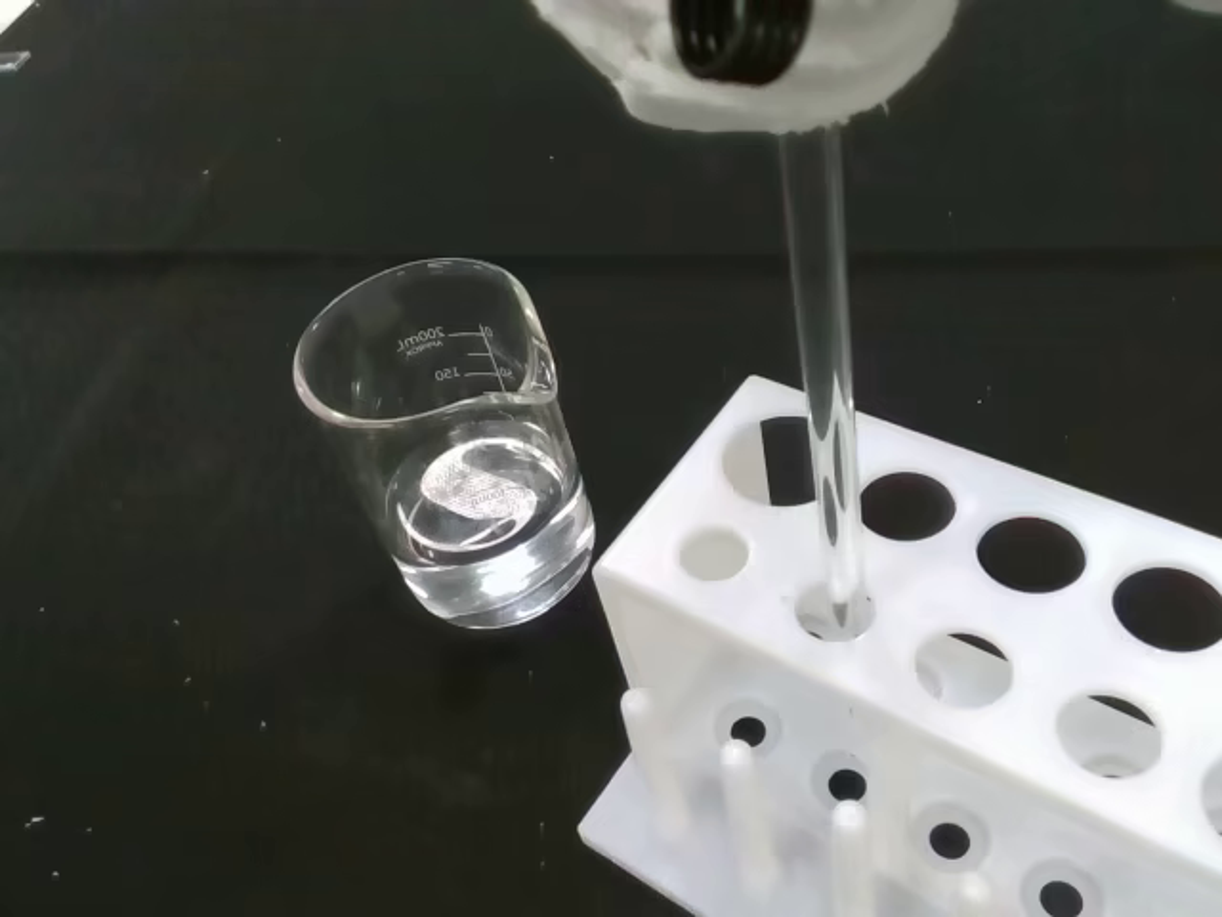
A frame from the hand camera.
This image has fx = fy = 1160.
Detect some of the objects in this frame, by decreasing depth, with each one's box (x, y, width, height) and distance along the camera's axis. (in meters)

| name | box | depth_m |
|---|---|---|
| clear glass beaker | [294, 260, 300, 369] | 0.370 |
| white test tube rack | [580, 378, 642, 539] | 0.226 |

